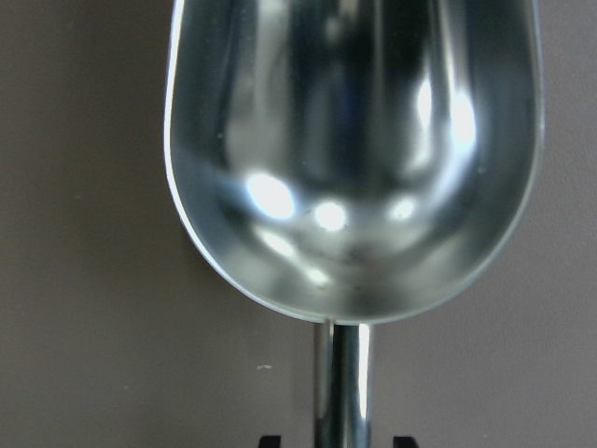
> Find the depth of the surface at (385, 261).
Around 6 inches.
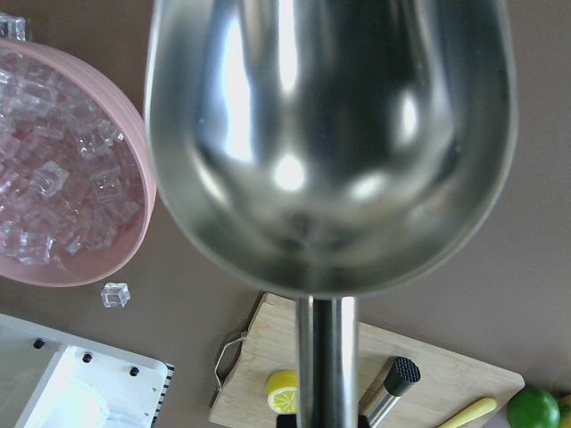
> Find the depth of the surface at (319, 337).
Around 4 inches.
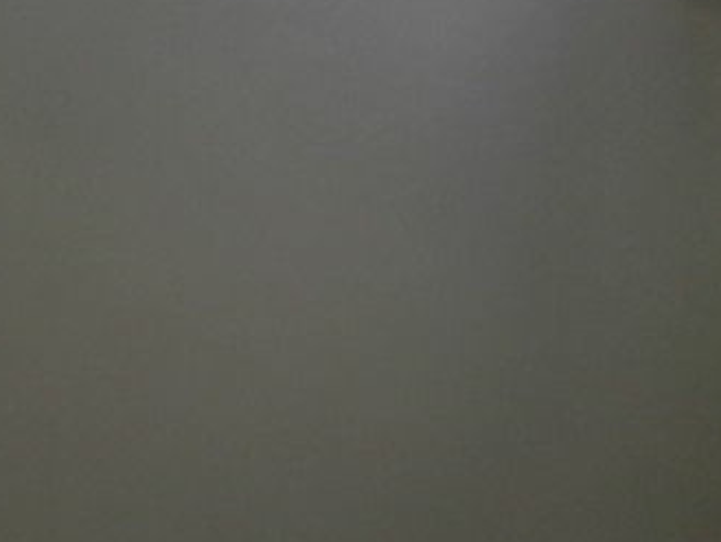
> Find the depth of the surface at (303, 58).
Around 12 inches.
